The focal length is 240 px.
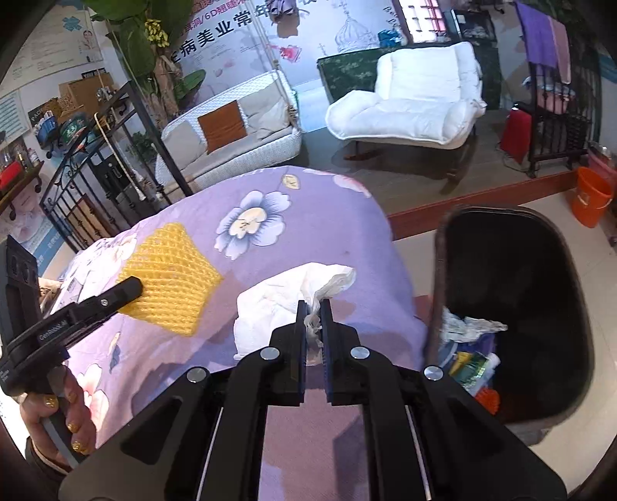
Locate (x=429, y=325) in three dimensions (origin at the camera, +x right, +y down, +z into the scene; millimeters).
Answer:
(112, 72, 200)

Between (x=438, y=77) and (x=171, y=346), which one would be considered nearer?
(x=171, y=346)

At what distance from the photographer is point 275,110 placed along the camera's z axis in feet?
4.349

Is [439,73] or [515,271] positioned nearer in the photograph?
[515,271]

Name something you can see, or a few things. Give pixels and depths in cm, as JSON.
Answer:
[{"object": "crumpled white tissue", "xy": [285, 296], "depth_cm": 13.1}, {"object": "purple flowered bedspread", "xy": [316, 215], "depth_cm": 30.6}, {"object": "tall black plastic trash bin", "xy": [513, 308], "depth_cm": 31.7}]

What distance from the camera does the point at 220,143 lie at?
1.588 m

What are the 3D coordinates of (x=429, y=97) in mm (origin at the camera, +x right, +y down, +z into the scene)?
(744, -972, 1146)

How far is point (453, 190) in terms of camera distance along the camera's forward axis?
975 mm

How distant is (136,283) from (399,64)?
189.0 cm

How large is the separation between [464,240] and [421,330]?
200mm

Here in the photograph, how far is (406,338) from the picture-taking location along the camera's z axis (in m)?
0.169

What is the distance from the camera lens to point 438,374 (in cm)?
5.8

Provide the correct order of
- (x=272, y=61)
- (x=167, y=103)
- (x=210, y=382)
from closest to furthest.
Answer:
(x=210, y=382)
(x=272, y=61)
(x=167, y=103)

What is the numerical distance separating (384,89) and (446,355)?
5.508 feet

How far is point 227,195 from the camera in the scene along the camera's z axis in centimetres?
42.5

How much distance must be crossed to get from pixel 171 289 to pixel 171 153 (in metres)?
1.888

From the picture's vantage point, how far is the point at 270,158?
1.289 m

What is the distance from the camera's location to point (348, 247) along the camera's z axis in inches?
9.77
